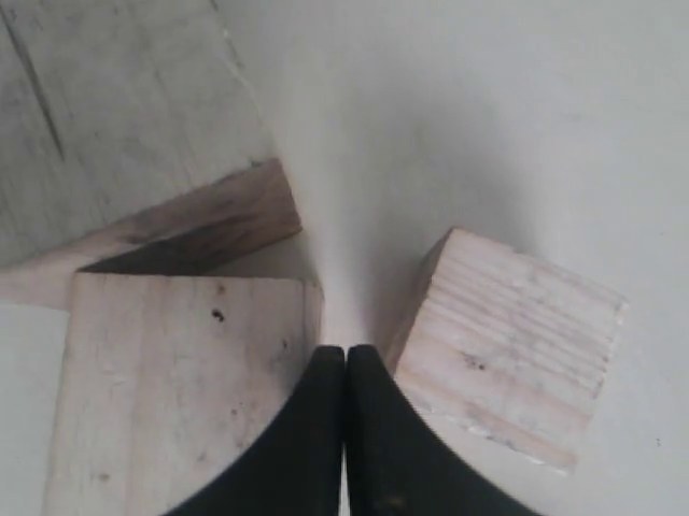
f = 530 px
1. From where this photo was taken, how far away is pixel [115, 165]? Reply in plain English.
About 11.8 centimeters from the camera.
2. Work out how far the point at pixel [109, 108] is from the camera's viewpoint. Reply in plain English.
Estimated at 12.1 centimeters.
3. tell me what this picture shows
a few pale wooden blocks sit on a plain whitish surface, with the dark gripper poking in at the bottom.
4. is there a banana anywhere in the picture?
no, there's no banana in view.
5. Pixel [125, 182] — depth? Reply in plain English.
11.7 centimeters, roughly.
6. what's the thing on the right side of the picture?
a wooden block
